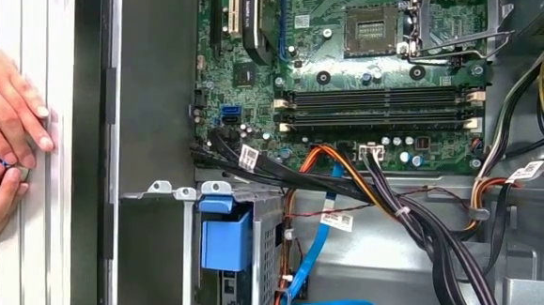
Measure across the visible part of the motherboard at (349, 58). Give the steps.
Actual size ~ 24.7 cm
Edge pixels: (197, 54), (487, 63)
Size in the image = sqrt((487 - 197)**2 + (63 - 54)**2) = 290 px
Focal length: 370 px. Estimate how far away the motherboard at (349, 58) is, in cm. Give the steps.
Distance from the camera = focal length * actual size / size in the image = 370 * 24.7 / 290 = 31.5 cm
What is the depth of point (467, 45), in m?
0.289
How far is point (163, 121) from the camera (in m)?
0.298
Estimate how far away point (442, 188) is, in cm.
30.2
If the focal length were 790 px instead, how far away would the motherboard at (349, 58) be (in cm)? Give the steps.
Distance from the camera = focal length * actual size / size in the image = 790 * 24.7 / 290 = 67.3 cm
